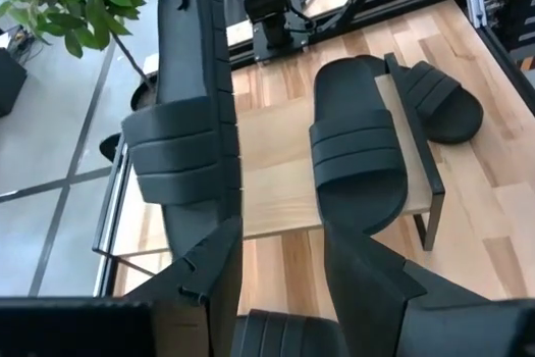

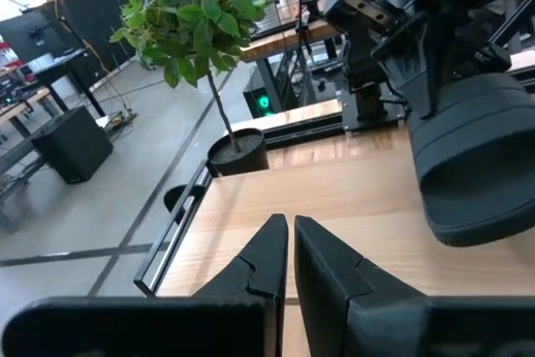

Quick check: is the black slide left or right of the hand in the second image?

right

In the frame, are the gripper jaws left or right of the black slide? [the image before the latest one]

left

